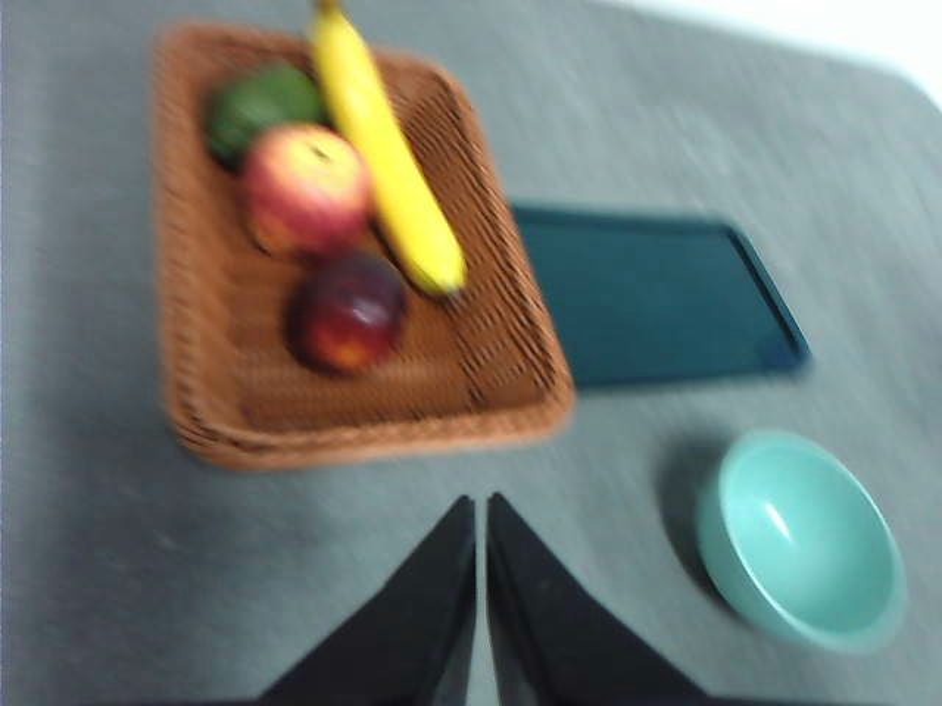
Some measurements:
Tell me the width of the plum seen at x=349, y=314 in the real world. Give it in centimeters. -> 6.4 cm
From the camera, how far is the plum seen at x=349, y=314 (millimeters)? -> It's about 325 mm away.
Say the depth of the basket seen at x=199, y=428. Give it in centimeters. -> Estimated at 27.2 cm.
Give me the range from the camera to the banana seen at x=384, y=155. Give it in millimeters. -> Around 408 mm.
